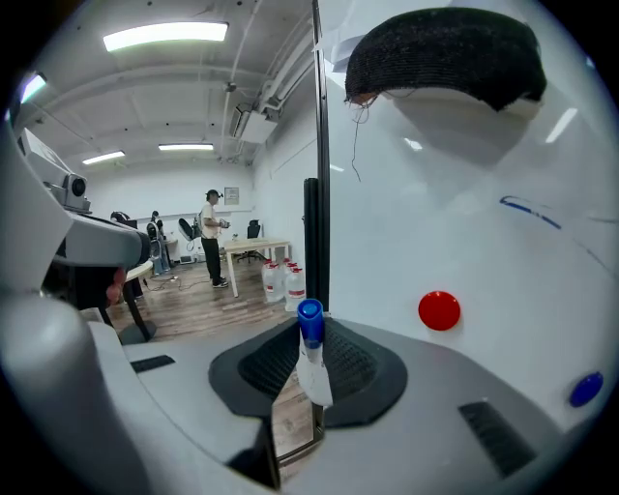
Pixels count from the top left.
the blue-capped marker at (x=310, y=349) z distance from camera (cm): 10.1
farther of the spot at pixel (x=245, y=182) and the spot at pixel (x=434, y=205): spot at pixel (x=245, y=182)
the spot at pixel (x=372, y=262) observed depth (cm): 12.7
